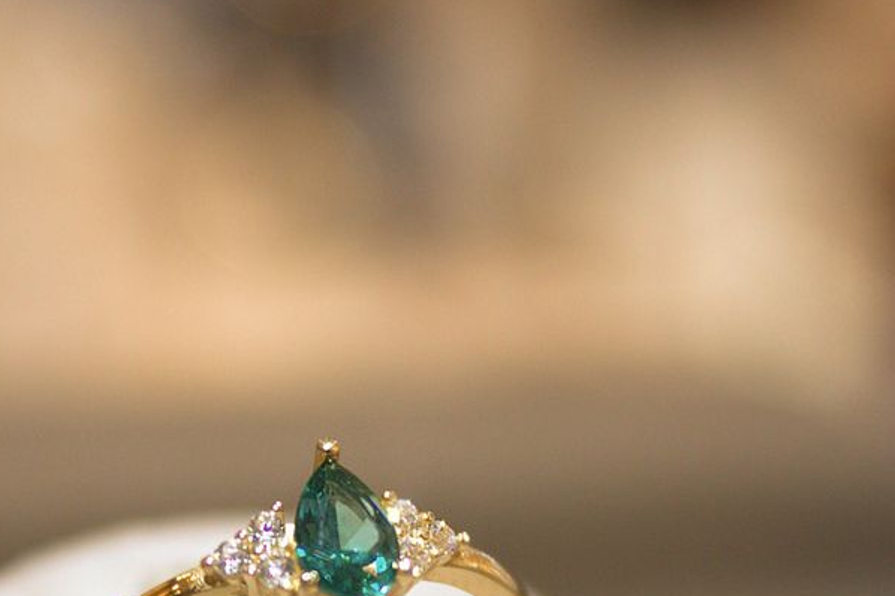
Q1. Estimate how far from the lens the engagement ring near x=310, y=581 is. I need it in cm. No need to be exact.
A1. 8 centimetres

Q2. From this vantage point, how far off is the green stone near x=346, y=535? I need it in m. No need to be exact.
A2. 0.08 metres

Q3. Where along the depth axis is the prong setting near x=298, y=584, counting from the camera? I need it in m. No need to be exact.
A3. 0.08 metres

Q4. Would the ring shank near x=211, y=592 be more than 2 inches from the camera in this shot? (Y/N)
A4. Y

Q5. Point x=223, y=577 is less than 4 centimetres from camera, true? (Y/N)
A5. N

